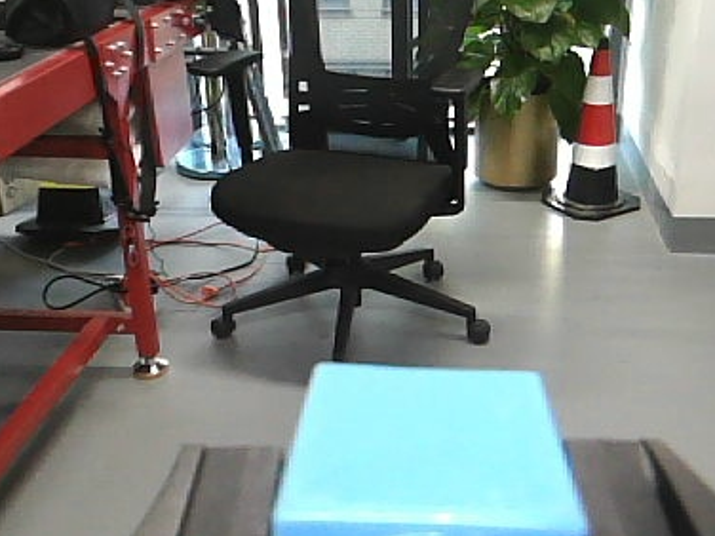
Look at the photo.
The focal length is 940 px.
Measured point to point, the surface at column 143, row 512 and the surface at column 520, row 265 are 1.24 meters apart.
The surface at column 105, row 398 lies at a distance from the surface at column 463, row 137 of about 0.95 meters.
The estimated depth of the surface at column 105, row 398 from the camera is 2.06 meters.
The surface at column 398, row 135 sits 2.27 meters from the camera.
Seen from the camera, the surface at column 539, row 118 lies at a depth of 2.89 meters.
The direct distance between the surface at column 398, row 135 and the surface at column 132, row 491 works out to 1.02 meters.
